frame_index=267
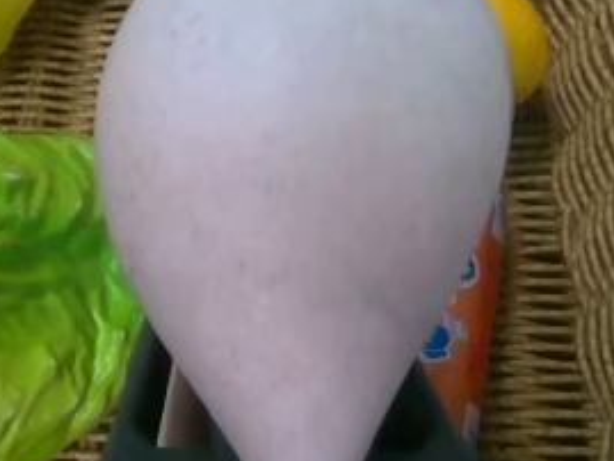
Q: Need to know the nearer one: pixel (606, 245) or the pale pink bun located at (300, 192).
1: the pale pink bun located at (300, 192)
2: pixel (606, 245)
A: 1
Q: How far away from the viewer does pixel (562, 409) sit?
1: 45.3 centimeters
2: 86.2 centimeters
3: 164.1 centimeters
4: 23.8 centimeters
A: 4
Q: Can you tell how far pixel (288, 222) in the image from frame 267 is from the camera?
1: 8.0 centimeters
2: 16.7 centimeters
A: 1
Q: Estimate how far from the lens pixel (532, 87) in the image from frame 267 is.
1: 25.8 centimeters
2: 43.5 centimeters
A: 1
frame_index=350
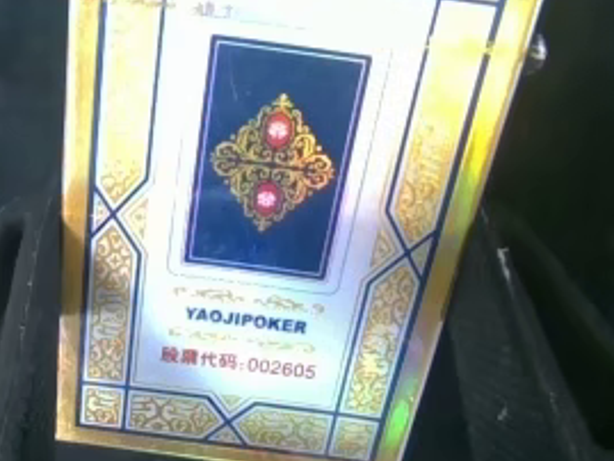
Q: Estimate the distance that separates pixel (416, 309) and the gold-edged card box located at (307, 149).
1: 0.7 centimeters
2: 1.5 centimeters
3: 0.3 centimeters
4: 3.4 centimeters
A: 4
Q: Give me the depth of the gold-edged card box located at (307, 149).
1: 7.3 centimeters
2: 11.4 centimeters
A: 2
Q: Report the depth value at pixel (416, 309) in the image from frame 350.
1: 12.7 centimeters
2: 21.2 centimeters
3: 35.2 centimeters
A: 1
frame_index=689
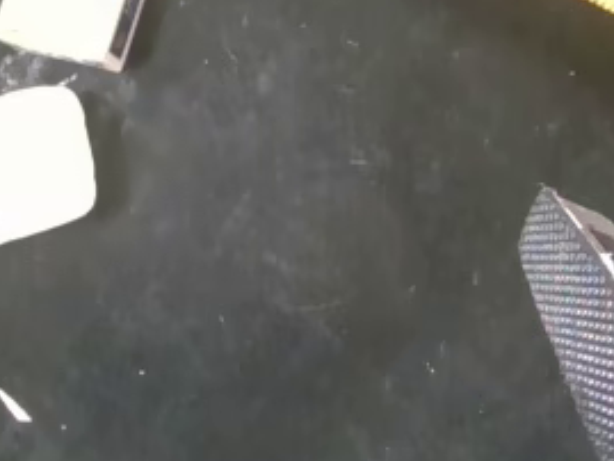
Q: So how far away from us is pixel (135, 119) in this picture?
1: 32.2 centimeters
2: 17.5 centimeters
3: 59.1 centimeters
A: 1
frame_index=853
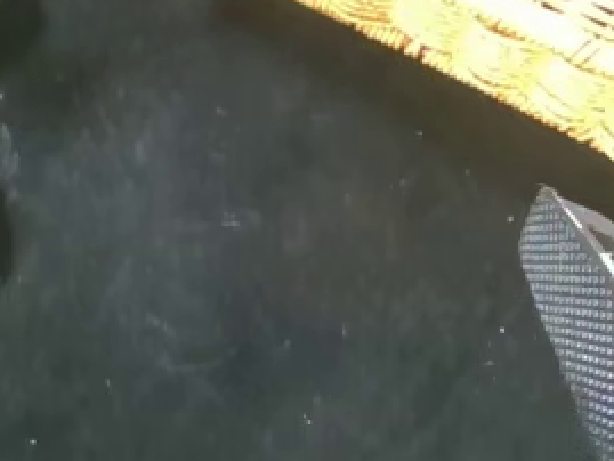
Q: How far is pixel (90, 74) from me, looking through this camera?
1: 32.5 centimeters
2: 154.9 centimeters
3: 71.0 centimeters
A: 1
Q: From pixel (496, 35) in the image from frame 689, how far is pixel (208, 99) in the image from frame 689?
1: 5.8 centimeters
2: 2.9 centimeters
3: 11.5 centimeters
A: 3
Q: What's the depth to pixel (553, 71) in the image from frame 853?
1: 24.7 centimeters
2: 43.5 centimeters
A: 1
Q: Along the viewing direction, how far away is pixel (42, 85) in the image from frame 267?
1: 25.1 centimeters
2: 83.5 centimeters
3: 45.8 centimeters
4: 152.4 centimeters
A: 1
